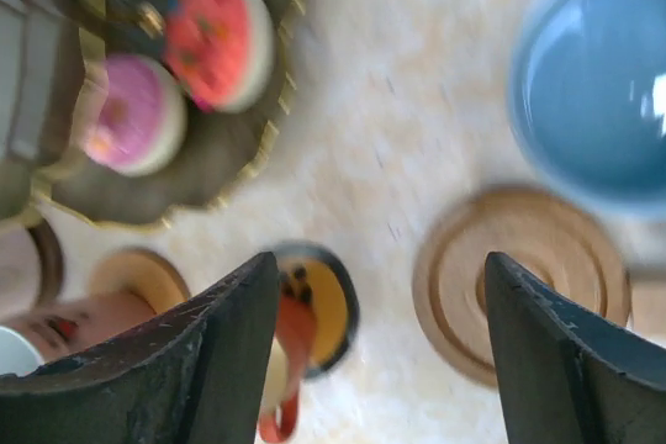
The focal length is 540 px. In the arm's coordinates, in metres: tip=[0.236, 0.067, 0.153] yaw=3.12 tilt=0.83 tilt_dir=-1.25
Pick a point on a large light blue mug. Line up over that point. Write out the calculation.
Large light blue mug: at (654, 91)
Spot straight below the gripper: (476, 202)
Gap right in the picture: about 0.082 m
Gap up in the picture: about 0.055 m
Picture right, in the arm's axes = (cos(yaw), sin(yaw)) = (cos(3.12), sin(3.12)) = (-1.000, 0.022)
Picture up, in the arm's axes = (-sin(yaw), cos(yaw)) = (-0.022, -1.000)
Move = gap right * picture right + gap up * picture up = 0.082 * (-1.000, 0.022) + 0.055 * (-0.022, -1.000) = (-0.083, -0.053) m
Target = tip + move = (0.236, 0.067) + (-0.083, -0.053) = (0.153, 0.014) m
Length of the move = sqrt((-0.083)^2 + (-0.053)^2) = 0.098 m
Already lined up (within 0.02 m)? 0.098 >= 0.02, so no
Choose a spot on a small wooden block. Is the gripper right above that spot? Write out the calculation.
Small wooden block: at (661, 291)
Spot straight below the gripper: (476, 202)
Gap right in the picture: about 0.088 m
Gap up in the picture: about -0.035 m
Picture right, in the arm's axes = (cos(yaw), sin(yaw)) = (cos(3.12), sin(3.12)) = (-1.000, 0.022)
Picture up, in the arm's axes = (-sin(yaw), cos(yaw)) = (-0.022, -1.000)
Move = gap right * picture right + gap up * picture up = 0.088 * (-1.000, 0.022) + (-0.035) * (-0.022, -1.000) = (-0.087, 0.037) m
Target = tip + move = (0.236, 0.067) + (-0.087, 0.037) = (0.149, 0.104) m
Length of the move = sqrt((-0.087)^2 + 0.037^2) = 0.095 m
Lined up (within 0.02 m)? 0.095 >= 0.02, so no
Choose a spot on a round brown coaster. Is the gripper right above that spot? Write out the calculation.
Round brown coaster: at (135, 270)
Spot straight below the gripper: (476, 202)
Gap right in the picture: about -0.233 m
Gap up in the picture: about -0.059 m
Picture right, in the arm's axes = (cos(yaw), sin(yaw)) = (cos(3.12), sin(3.12)) = (-1.000, 0.022)
Picture up, in the arm's axes = (-sin(yaw), cos(yaw)) = (-0.022, -1.000)
Move = gap right * picture right + gap up * picture up = -0.233 * (-1.000, 0.022) + (-0.059) * (-0.022, -1.000) = (0.234, 0.054) m
Target = tip + move = (0.236, 0.067) + (0.234, 0.054) = (0.470, 0.121) m
Length of the move = sqrt(0.234^2 + 0.054^2) = 0.240 m
Lined up (within 0.02 m)? 0.240 >= 0.02, so no
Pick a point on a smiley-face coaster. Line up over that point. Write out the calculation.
Smiley-face coaster: at (316, 279)
Spot straight below the gripper: (476, 202)
Gap right in the picture: about -0.097 m
Gap up in the picture: about -0.052 m
Picture right, in the arm's axes = (cos(yaw), sin(yaw)) = (cos(3.12), sin(3.12)) = (-1.000, 0.022)
Picture up, in the arm's axes = (-sin(yaw), cos(yaw)) = (-0.022, -1.000)
Move = gap right * picture right + gap up * picture up = -0.097 * (-1.000, 0.022) + (-0.052) * (-0.022, -1.000) = (0.098, 0.050) m
Target = tip + move = (0.236, 0.067) + (0.098, 0.050) = (0.334, 0.117) m
Length of the move = sqrt(0.098^2 + 0.050^2) = 0.110 m
Already lined up (within 0.02 m)? 0.110 >= 0.02, so no
